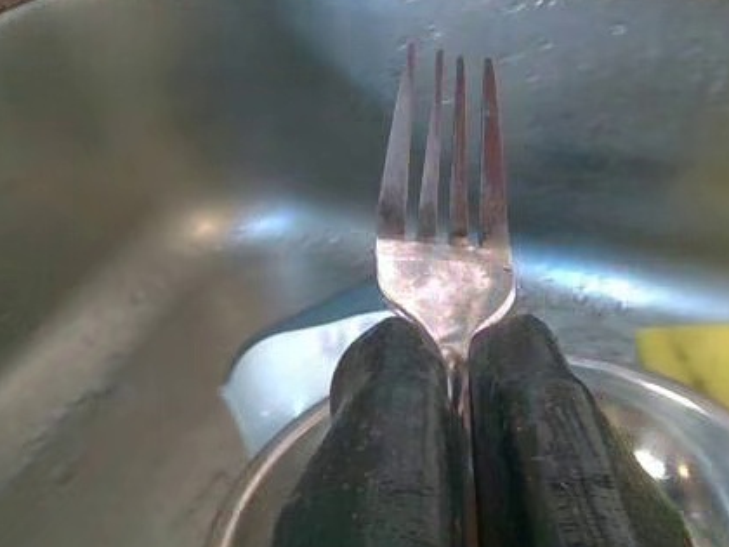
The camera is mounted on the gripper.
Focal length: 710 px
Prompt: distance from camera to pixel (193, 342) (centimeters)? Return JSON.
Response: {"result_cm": 32.8}

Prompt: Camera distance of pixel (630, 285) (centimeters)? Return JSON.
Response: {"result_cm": 30.2}

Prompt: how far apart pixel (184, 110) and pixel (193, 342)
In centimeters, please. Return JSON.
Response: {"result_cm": 10.7}

